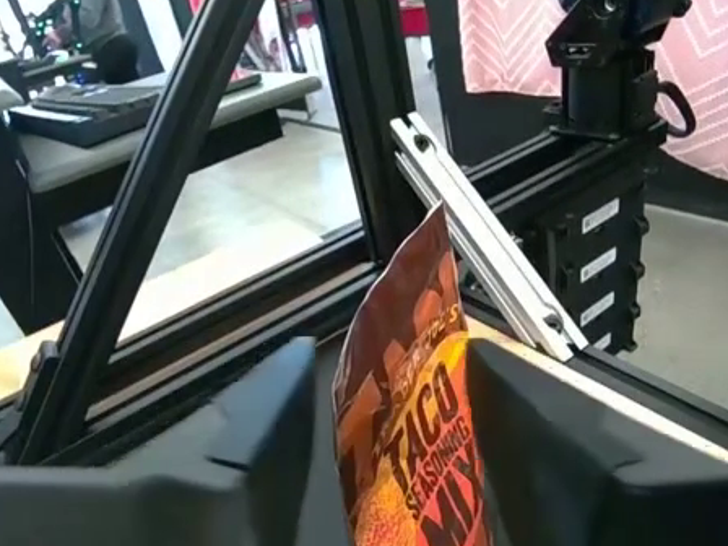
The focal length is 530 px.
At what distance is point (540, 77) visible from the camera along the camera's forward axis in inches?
72.95

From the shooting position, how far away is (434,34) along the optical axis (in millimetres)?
2300

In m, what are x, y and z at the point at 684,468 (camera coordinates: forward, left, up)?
(0.059, -0.035, -0.022)

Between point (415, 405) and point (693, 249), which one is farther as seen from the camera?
point (693, 249)

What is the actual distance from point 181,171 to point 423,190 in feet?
0.399

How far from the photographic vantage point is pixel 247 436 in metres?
0.065

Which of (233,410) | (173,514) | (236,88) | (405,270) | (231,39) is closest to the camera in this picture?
(173,514)

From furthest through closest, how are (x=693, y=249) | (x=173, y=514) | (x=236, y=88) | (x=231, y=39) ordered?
(x=693, y=249) > (x=236, y=88) > (x=231, y=39) > (x=173, y=514)

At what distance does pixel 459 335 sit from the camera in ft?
0.468

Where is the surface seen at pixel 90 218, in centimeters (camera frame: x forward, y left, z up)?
(58.0, 30.9, 6.1)

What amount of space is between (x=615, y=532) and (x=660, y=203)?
2172 mm

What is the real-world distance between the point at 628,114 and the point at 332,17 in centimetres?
27.7

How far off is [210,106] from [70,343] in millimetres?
123

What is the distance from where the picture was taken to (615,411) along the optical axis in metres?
0.073

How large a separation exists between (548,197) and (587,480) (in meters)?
0.333

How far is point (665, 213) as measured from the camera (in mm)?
1928

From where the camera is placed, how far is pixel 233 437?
0.064 meters

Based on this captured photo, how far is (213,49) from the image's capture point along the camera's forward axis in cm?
22.6

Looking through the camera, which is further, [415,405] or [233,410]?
[415,405]

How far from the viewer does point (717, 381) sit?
4.115 ft

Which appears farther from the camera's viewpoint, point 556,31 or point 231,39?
point 556,31

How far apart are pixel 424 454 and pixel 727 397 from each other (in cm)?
136.2

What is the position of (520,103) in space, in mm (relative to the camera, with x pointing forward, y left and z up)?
(2069, -607, 660)
